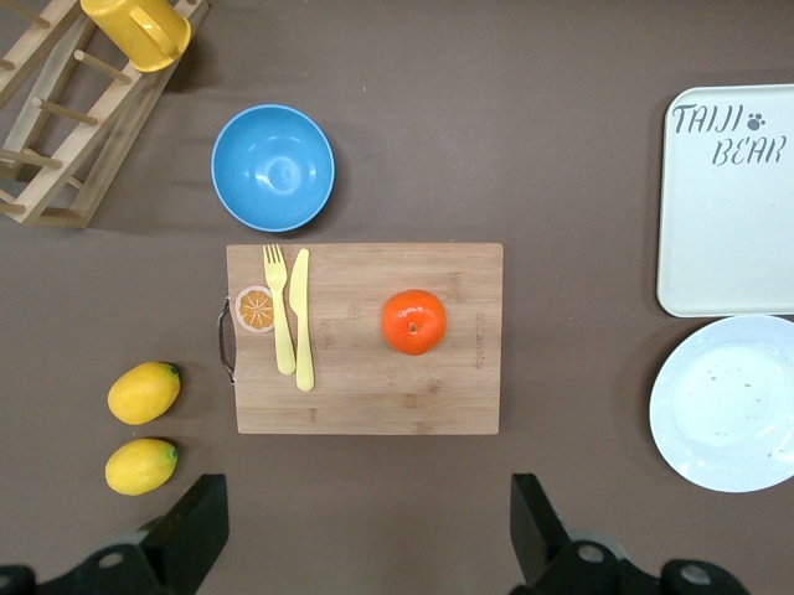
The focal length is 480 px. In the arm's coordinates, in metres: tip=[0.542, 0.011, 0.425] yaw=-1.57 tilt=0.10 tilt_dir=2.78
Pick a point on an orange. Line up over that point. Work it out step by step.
Orange: at (414, 315)
Spot straight below the gripper: (402, 299)
Error right in the picture ≈ 0.013 m
Error up in the picture ≈ -0.015 m
Picture right, in the arm's axes = (cos(yaw), sin(yaw)) = (cos(-1.57), sin(-1.57)) = (0.001, -1.000)
Picture up, in the arm's axes = (-sin(yaw), cos(yaw)) = (1.000, 0.001)
Move = error right · picture right + error up · picture up = 0.013 · (0.001, -1.000) + (-0.015) · (1.000, 0.001) = (-0.015, -0.013) m
Target = tip + move = (0.542, 0.011) + (-0.015, -0.013) = (0.527, -0.002) m
Distance to move = √((-0.015)² + (-0.013)²) = 0.01985 m
Lined up before moving (within 0.02 m)? 0.01985 < 0.02, so yes
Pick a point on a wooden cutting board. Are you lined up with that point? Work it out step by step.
Wooden cutting board: at (374, 389)
Spot straight below the gripper: (402, 299)
Error right in the picture ≈ -0.039 m
Error up in the picture ≈ -0.120 m
Picture right, in the arm's axes = (cos(yaw), sin(yaw)) = (cos(-1.57), sin(-1.57)) = (0.001, -1.000)
Picture up, in the arm's axes = (-sin(yaw), cos(yaw)) = (1.000, 0.001)
Move = error right · picture right + error up · picture up = -0.039 · (0.001, -1.000) + (-0.120) · (1.000, 0.001) = (-0.120, 0.039) m
Target = tip + move = (0.542, 0.011) + (-0.120, 0.039) = (0.422, 0.050) m
Distance to move = √((-0.120)² + 0.039²) = 0.126 m
Lined up (within 0.02 m)? 0.126 ≥ 0.02, so no
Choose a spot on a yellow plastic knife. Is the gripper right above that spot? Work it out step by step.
Yellow plastic knife: at (299, 282)
Spot straight below the gripper: (402, 299)
Error right in the picture ≈ -0.124 m
Error up in the picture ≈ 0.016 m
Picture right, in the arm's axes = (cos(yaw), sin(yaw)) = (cos(-1.57), sin(-1.57)) = (0.001, -1.000)
Picture up, in the arm's axes = (-sin(yaw), cos(yaw)) = (1.000, 0.001)
Move = error right · picture right + error up · picture up = -0.124 · (0.001, -1.000) + 0.016 · (1.000, 0.001) = (0.016, 0.124) m
Target = tip + move = (0.542, 0.011) + (0.016, 0.124) = (0.558, 0.135) m
Distance to move = √(0.016² + 0.124²) = 0.125 m
Lined up (within 0.02 m)? 0.125 ≥ 0.02, so no
